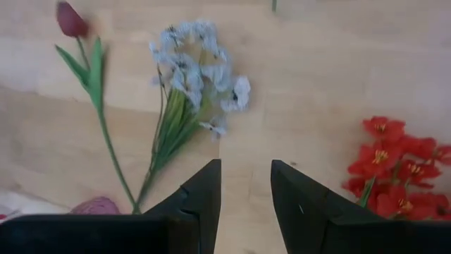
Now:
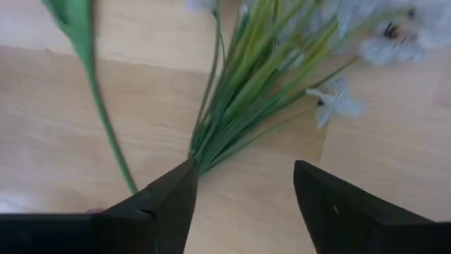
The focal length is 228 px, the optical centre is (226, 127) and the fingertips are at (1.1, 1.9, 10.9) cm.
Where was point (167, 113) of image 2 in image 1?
[140, 134]
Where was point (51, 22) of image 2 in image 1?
[78, 84]
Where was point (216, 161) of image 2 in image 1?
[167, 160]
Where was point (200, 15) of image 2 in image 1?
[156, 86]
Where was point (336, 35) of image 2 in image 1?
[209, 98]
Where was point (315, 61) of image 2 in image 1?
[203, 109]
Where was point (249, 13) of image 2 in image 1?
[173, 85]
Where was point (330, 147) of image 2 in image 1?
[220, 151]
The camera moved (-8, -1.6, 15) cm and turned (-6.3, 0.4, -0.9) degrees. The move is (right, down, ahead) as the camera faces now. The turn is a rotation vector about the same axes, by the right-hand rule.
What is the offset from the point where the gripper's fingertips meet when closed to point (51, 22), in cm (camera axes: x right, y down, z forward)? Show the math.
Match in image 1: (78, 84)
Lens distortion: small
With the camera's turn undone = (78, 84) rotated by (6.3, -0.4, 0.9) degrees = (72, 55)
Parallax in y = 55 − 22 = 33 px
Pixels from centre = 55 − 127 = -72 px
Depth = (focal length × move down − pixels from centre × move ahead) ÷ parallax = (228 × (-1.6) − (-72) × 15) ÷ 33 = (-364.8 − (-1080)) ÷ 33 = 715.2 ÷ 33 = 21.7 cm
Right of the camera ≈ -16.9 cm
Down from the camera ≈ -10.2 cm
From the fingertips = (right, down, depth) − fingertips = (-16.9, -10.2, 21.7) − (1.1, 1.9, 10.9) = (-18.0, -12.1, 10.8) cm
Would the fingertips close on that exact spot? no
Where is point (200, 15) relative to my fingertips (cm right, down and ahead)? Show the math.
Match in image 1: (156, 86)
Lens distortion: small
With the camera's turn undone = (156, 86) rotated by (6.3, -0.4, 0.9) degrees = (153, 58)
Parallax in x = 153 − 200 = -47 px
Pixels from centre = 153 − 226 = -73 px
Depth = (focal length × move right − pixels from centre × move ahead) ÷ parallax = (228 × (-8) − (-73) × 15) ÷ (-47) = (-1824 − (-1095)) ÷ (-47) = -729 ÷ (-47) = 15.5 cm
Right of the camera = (x − centre x) × depth ÷ focal length = (200 − 226) × 15.5 ÷ 228 = -1.8 cm
Down from the camera = (y − centre y) × depth ÷ focal length = (15 − 127) × 15.5 ÷ 228 = -7.6 cm
From the fingertips = (right, down, depth) − fingertips = (-1.8, -7.6, 15.5) − (1.1, 1.9, 10.9) = (-2.9, -9.5, 4.6) cm
Would the fingertips close on that exact spot? no
